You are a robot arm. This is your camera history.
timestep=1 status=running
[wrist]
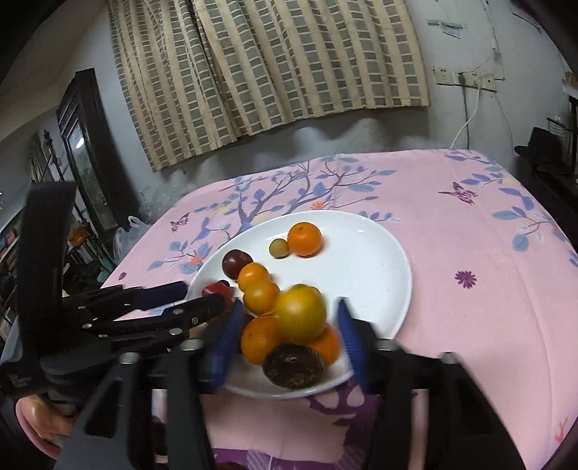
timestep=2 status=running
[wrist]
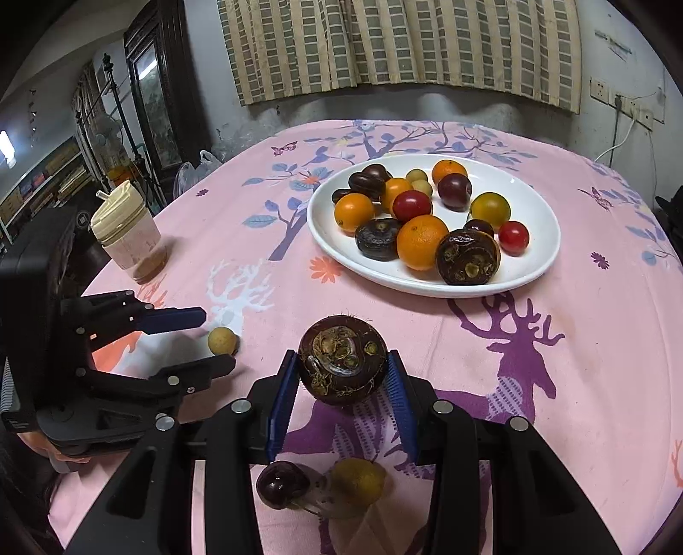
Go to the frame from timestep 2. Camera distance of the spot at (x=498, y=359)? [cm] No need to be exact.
15
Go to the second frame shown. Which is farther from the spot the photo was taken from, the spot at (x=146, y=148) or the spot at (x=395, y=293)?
spot at (x=146, y=148)
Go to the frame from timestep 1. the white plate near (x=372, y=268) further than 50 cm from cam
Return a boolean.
False
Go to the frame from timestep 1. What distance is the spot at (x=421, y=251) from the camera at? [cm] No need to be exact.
24
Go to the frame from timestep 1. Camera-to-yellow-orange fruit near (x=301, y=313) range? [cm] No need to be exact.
14
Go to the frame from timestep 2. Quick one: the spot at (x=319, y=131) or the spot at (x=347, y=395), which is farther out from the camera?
spot at (x=319, y=131)
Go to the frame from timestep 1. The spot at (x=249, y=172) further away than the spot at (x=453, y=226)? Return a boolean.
True
